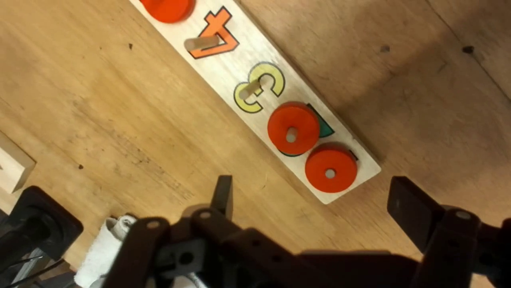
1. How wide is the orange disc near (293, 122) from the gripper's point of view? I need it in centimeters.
3.6 cm
